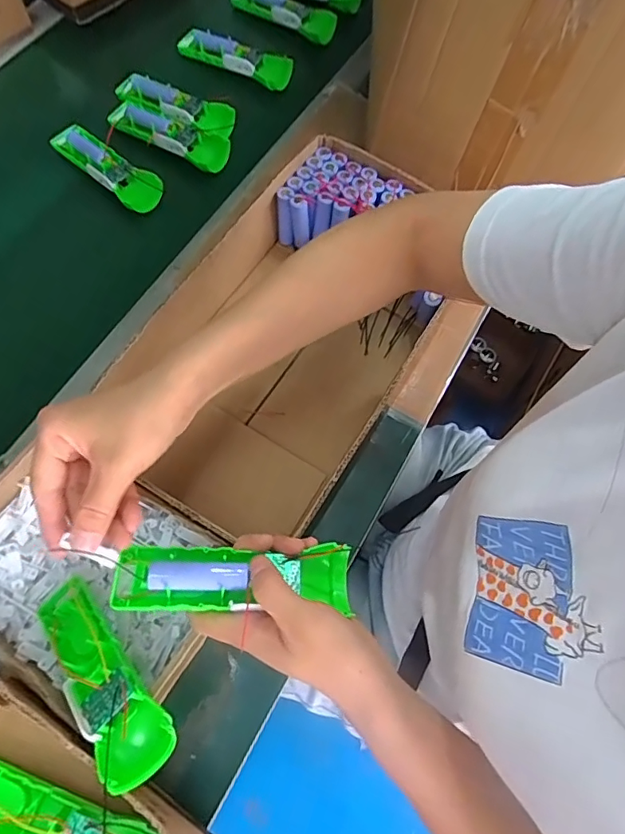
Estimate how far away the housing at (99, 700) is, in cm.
37.4
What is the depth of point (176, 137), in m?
0.613
